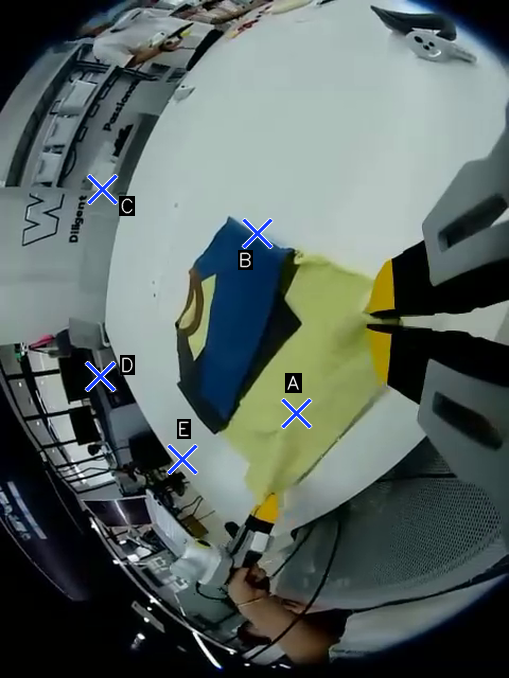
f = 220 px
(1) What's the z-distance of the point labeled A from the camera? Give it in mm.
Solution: Around 273 mm
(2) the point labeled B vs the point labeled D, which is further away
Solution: The point labeled D
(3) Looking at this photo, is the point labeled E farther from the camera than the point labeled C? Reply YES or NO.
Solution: NO
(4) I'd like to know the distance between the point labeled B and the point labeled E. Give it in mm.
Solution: Around 621 mm
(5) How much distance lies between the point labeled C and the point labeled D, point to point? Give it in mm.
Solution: Around 1853 mm
